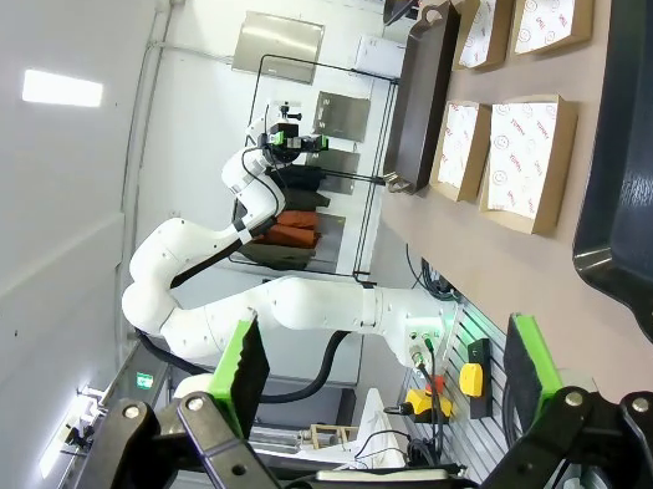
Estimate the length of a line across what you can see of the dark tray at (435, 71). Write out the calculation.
Real size ≈ 40.1 cm
Edge pixels: (403, 190), (437, 7)
Apparent size = √((437 - 403)² + (190 - 7)²) = 186 px
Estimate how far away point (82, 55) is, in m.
2.546
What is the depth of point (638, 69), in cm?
33.6
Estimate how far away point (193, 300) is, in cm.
430.1
